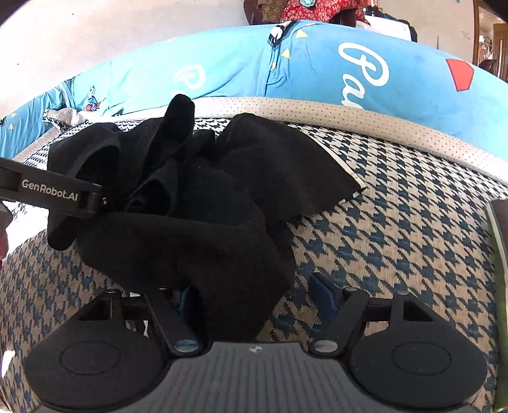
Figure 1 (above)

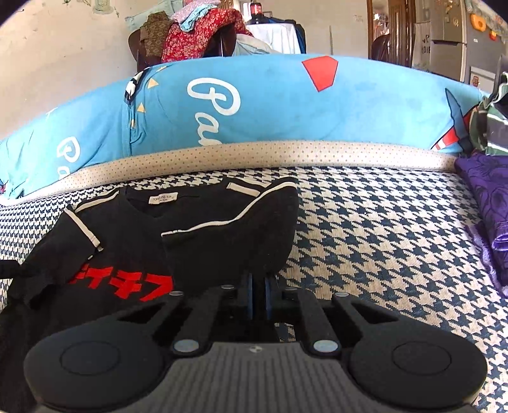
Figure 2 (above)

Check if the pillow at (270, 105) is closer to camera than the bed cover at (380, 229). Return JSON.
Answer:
{"result": false}
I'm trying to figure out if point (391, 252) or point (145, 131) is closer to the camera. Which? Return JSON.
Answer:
{"result": "point (391, 252)"}
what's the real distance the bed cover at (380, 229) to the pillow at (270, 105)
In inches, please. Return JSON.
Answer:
{"result_in": 9.5}
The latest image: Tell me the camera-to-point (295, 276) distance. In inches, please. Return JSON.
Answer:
{"result_in": 8.3}
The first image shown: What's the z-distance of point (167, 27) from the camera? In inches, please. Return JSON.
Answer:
{"result_in": 31.6}
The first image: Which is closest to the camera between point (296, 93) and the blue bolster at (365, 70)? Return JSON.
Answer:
{"result": "blue bolster at (365, 70)"}
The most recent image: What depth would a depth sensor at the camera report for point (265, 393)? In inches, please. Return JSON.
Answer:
{"result_in": 1.6}
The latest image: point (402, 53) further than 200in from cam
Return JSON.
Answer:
{"result": false}
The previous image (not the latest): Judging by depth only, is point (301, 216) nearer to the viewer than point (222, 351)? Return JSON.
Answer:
{"result": false}
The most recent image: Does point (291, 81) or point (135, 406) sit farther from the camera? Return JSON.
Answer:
{"result": "point (291, 81)"}
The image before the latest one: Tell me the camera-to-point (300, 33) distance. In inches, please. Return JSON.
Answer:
{"result_in": 11.7}
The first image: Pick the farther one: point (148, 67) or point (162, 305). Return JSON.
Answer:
{"result": "point (148, 67)"}
